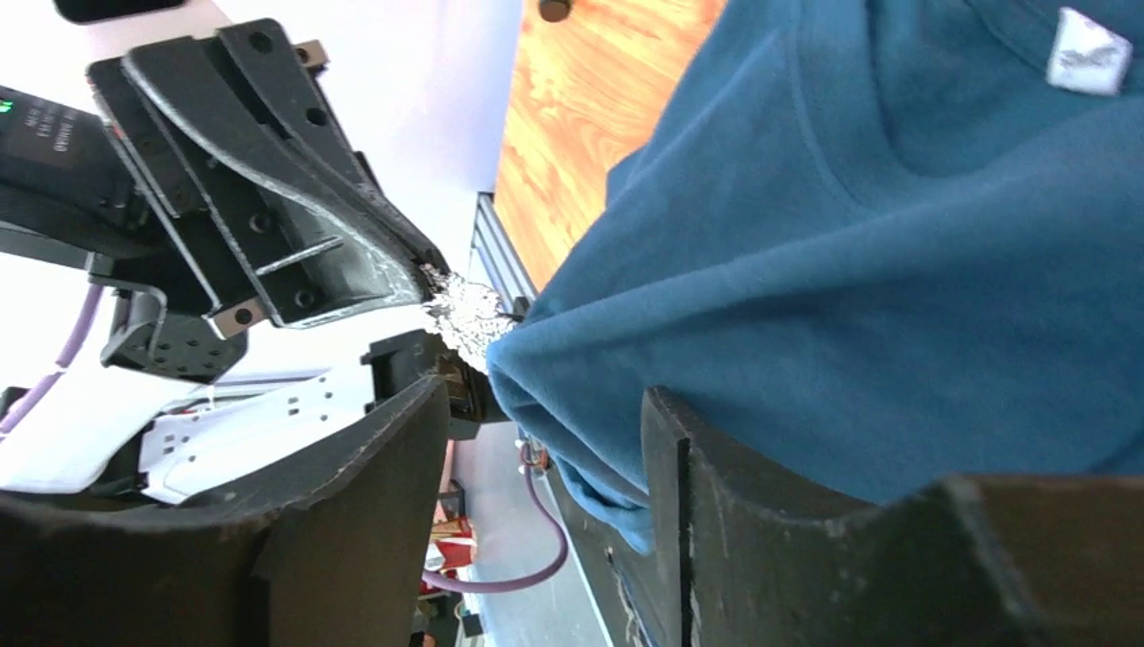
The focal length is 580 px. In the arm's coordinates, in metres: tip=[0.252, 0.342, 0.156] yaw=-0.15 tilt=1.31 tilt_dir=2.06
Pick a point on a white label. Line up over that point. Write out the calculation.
White label: pixel (1088, 51)
Going straight down, the gripper lands at: (906, 370)
Error right in the image: about 0.055 m
Error up in the image: about 0.088 m
Image right, in the arm's axes = (cos(yaw), sin(yaw)) = (cos(-0.15), sin(-0.15)) = (0.989, -0.149)
Image up, in the arm's axes = (-sin(yaw), cos(yaw)) = (0.149, 0.989)
Move = error right * image right + error up * image up = 0.055 * (0.989, -0.149) + 0.088 * (0.149, 0.989) = (0.068, 0.079) m
Goal = tip + move = (0.252, 0.342) + (0.068, 0.079) = (0.320, 0.421) m
Distance to move = sqrt(0.068^2 + 0.079^2) = 0.104 m
Already lined up (within 0.02 m)? 0.104 >= 0.02, so no
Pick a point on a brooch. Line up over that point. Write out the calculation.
Brooch: pixel (466, 313)
Going straight down, the gripper lands at: (906, 370)
Error right in the image: about -0.021 m
Error up in the image: about 0.020 m
Image right, in the arm's axes = (cos(yaw), sin(yaw)) = (cos(-0.15), sin(-0.15)) = (0.989, -0.149)
Image up, in the arm's axes = (-sin(yaw), cos(yaw)) = (0.149, 0.989)
Move = error right * image right + error up * image up = -0.021 * (0.989, -0.149) + 0.020 * (0.149, 0.989) = (-0.018, 0.023) m
Goal = tip + move = (0.252, 0.342) + (-0.018, 0.023) = (0.234, 0.365) m
Distance to move = sqrt((-0.018)^2 + 0.023^2) = 0.029 m
Already lined up (within 0.02 m)? 0.029 >= 0.02, so no
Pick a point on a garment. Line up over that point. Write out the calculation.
Garment: pixel (837, 270)
Going straight down, the gripper lands at: (906, 370)
Error right in the image: about 0.039 m, ignoring height (the point only appears left of the landing spot because of the viewpoint)
Error up in the image: about 0.029 m
Image right, in the arm's axes = (cos(yaw), sin(yaw)) = (cos(-0.15), sin(-0.15)) = (0.989, -0.149)
Image up, in the arm's axes = (-sin(yaw), cos(yaw)) = (0.149, 0.989)
Move = error right * image right + error up * image up = 0.039 * (0.989, -0.149) + 0.029 * (0.149, 0.989) = (0.043, 0.023) m
Goal = tip + move = (0.252, 0.342) + (0.043, 0.023) = (0.295, 0.365) m
Distance to move = sqrt(0.043^2 + 0.023^2) = 0.049 m
Already lined up (within 0.02 m)? 0.049 >= 0.02, so no
